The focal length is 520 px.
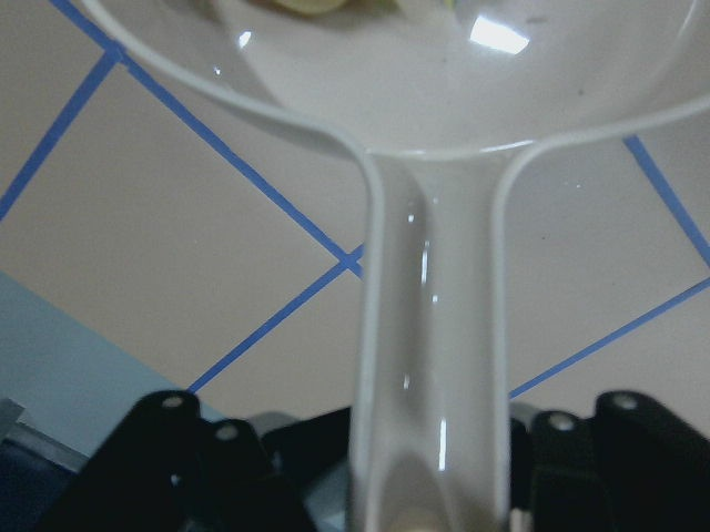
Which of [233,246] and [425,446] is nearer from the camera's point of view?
[425,446]

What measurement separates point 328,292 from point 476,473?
345 mm

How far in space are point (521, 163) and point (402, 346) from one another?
2.42 inches

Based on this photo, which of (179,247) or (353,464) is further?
(179,247)

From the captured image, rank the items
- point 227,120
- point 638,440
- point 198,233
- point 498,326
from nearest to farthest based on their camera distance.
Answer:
point 638,440
point 498,326
point 227,120
point 198,233

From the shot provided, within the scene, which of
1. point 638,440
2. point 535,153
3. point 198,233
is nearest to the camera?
point 638,440

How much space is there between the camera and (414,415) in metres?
0.124

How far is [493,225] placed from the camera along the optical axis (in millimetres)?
139

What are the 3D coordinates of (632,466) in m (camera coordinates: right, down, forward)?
(0.053, 0.040, 0.103)

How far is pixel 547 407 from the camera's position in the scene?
50.9cm

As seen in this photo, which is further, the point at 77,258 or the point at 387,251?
the point at 77,258

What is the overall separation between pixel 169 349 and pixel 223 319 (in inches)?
2.47

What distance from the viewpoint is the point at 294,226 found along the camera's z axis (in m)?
0.421

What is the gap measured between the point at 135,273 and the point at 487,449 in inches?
15.47

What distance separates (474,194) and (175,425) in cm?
9.6

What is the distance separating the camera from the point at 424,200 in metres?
0.152

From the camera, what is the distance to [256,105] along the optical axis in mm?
157

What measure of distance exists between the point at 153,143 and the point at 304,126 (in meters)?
0.276

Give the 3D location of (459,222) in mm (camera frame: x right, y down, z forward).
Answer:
(27, -12, 146)

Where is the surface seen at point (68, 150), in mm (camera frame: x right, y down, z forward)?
(-221, -85, 387)

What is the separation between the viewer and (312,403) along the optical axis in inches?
20.45

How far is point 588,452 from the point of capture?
9.4 cm

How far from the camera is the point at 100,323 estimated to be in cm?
46.2
